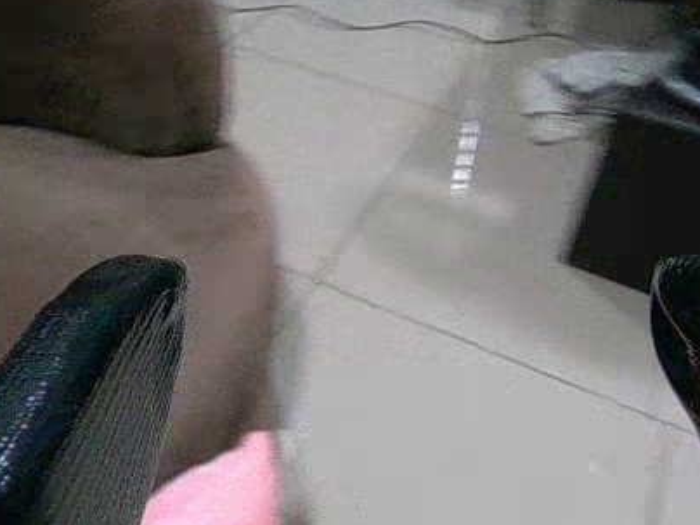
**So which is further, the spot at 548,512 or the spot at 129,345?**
spot at 548,512

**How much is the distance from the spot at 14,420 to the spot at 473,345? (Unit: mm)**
967

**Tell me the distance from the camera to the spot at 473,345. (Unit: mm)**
1002

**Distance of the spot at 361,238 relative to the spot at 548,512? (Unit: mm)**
497

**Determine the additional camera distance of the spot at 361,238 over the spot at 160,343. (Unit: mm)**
1056

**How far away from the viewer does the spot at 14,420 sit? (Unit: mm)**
62

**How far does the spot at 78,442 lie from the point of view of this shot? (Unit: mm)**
66

